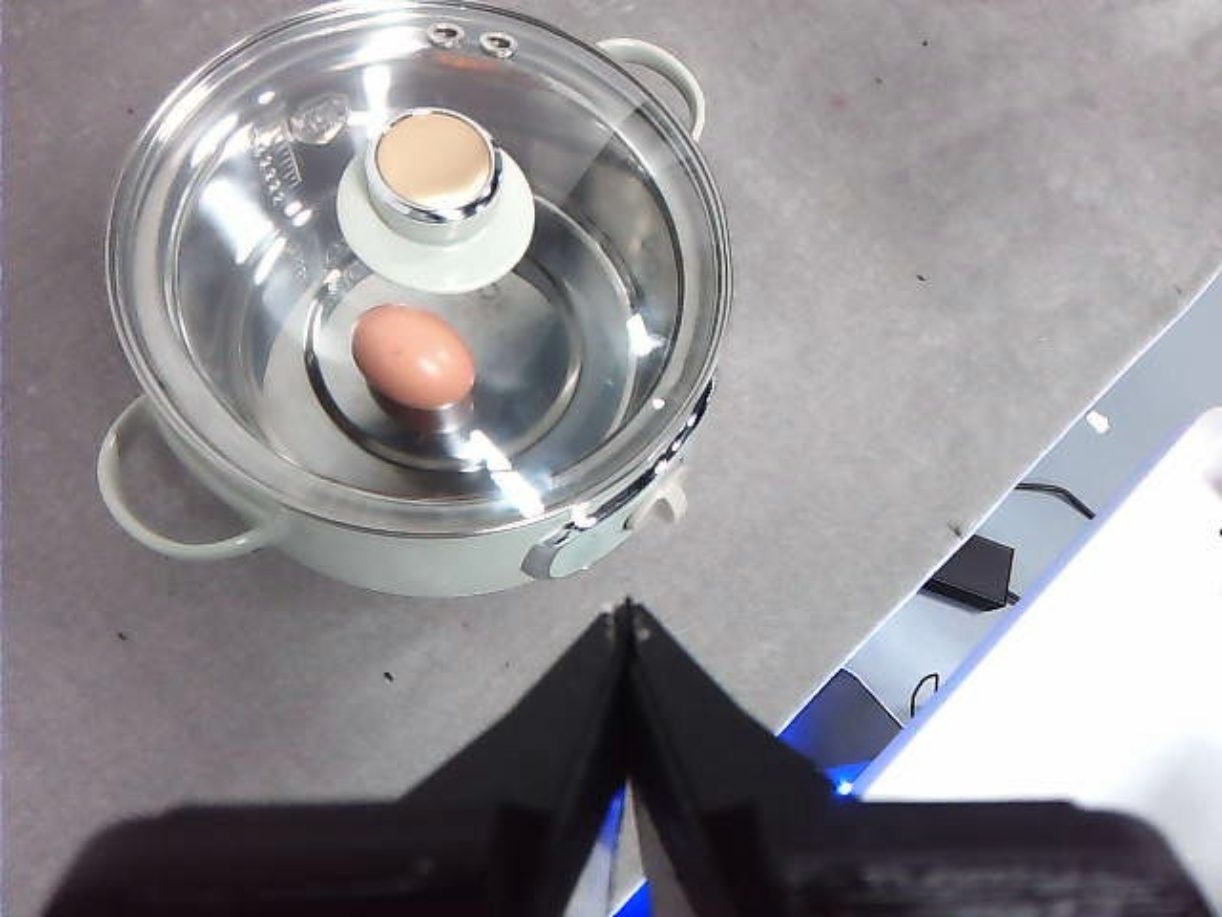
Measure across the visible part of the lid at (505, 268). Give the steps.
Real span ≈ 24.3 cm
Edges: (109, 268), (726, 268)
Span in pixels = 726 - 109 = 617 px
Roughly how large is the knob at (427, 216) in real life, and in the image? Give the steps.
Real span ≈ 6.3 cm
Edges: (374, 271), (499, 145)
Span in pixels = √((499 - 374)² + (271 - 145)²) = 177 px
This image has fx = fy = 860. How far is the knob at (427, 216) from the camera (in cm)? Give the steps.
Distance from the camera = focal length · real span / span in pixels = 860 · 6.3 / 177 = 30.6 cm
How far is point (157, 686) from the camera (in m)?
0.414
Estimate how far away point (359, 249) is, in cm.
31.3
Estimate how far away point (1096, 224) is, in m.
0.588
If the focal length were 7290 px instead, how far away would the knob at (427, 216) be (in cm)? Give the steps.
Distance from the camera = focal length · real span / span in pixels = 7290 · 6.3 / 177 = 259.5 cm
